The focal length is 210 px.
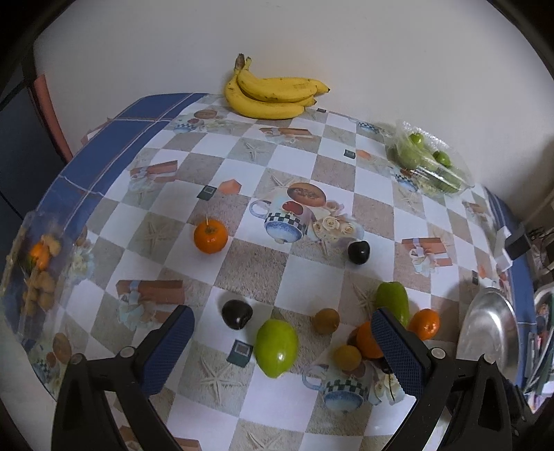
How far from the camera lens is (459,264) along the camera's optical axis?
0.252 meters

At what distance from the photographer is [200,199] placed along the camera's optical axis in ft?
0.862

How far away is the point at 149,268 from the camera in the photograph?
21.2 cm

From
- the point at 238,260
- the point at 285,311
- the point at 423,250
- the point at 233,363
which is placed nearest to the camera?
the point at 233,363

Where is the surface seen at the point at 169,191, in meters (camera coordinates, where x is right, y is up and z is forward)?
(-0.158, 0.075, 0.266)

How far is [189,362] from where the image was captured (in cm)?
17.2

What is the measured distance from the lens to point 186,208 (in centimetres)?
25.5

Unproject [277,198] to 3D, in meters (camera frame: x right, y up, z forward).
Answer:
(-0.005, 0.059, 0.272)

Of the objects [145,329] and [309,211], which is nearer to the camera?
[145,329]

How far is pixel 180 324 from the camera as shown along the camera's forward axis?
0.294ft

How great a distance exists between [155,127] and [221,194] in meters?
0.269

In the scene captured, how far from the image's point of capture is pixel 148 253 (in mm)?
221

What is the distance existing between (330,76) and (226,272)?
1.465 ft

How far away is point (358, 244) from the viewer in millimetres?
228

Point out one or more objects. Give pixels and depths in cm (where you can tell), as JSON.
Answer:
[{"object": "green mango", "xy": [277, 342], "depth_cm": 16.1}, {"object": "large steel plate", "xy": [488, 340]}]

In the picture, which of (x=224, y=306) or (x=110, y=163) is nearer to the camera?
(x=224, y=306)

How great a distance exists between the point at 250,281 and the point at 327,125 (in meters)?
0.347

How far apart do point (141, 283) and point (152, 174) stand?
17.9 cm
